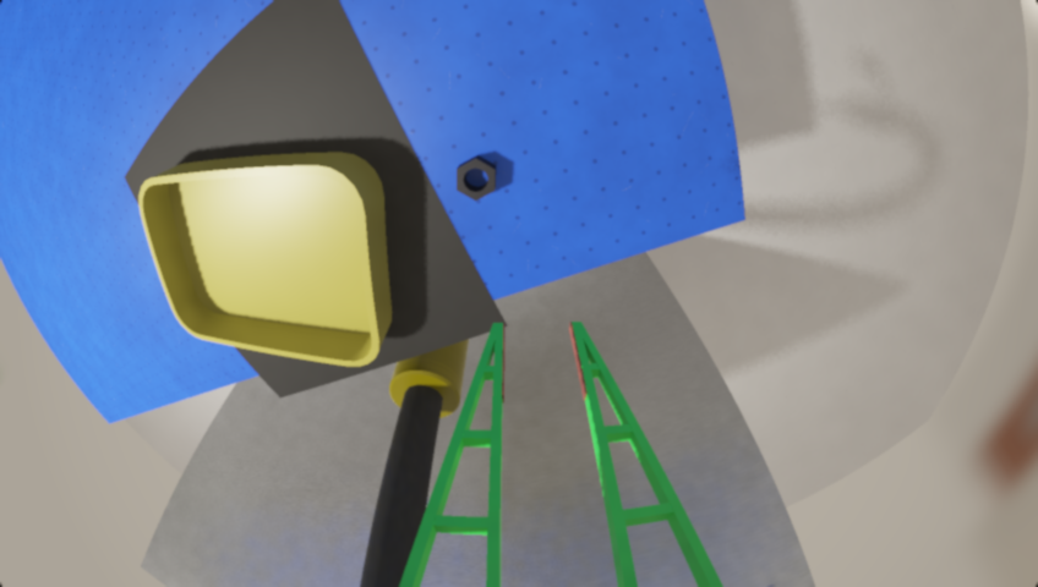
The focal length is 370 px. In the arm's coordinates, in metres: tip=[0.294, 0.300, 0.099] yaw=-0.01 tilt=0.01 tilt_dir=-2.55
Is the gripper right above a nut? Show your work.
Nut: pixel (468, 186)
Going straight down, the gripper lands at: (525, 188)
Offset right in the image ≈ -0.048 m
Offset up in the image ≈ 0.006 m
Image right, in the arm's axes = (cos(yaw), sin(yaw)) = (cos(-0.01), sin(-0.01)) = (1.000, -0.010)
Image up, in the arm's axes = (-sin(yaw), cos(yaw)) = (0.010, 1.000)
Move = offset right × image right + offset up × image up = -0.048 × (1.000, -0.010) + 0.006 × (0.010, 1.000) = (-0.048, 0.006) m
Target = tip + move = (0.294, 0.300) + (-0.048, 0.006) = (0.246, 0.306) m
Length of the move = √((-0.048)² + 0.006²) = 0.048 m
Lined up (within 0.02 m)? 0.048 ≥ 0.02, so no
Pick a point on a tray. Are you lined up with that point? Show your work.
Tray: pixel (274, 253)
Going straight down, the gripper lands at: (525, 188)
Offset right in the image ≈ -0.269 m
Offset up in the image ≈ -0.055 m
Image right, in the arm's axes = (cos(yaw), sin(yaw)) = (cos(-0.01), sin(-0.01)) = (1.000, -0.010)
Image up, in the arm's axes = (-sin(yaw), cos(yaw)) = (0.010, 1.000)
Move = offset right × image right + offset up × image up = -0.269 × (1.000, -0.010) + (-0.055) × (0.010, 1.000) = (-0.270, -0.052) m
Target = tip + move = (0.294, 0.300) + (-0.270, -0.052) = (0.024, 0.248) m
Length of the move = √((-0.270)² + (-0.052)²) = 0.275 m
Lined up (within 0.02 m)? 0.275 ≥ 0.02, so no
